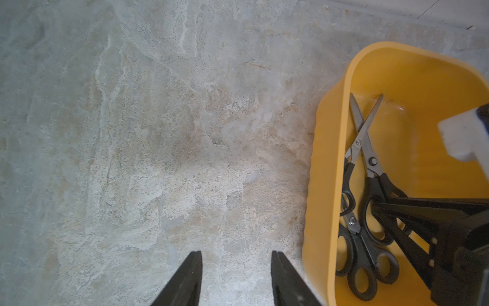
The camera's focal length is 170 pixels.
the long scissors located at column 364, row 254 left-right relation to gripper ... right
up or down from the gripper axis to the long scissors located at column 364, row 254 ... down
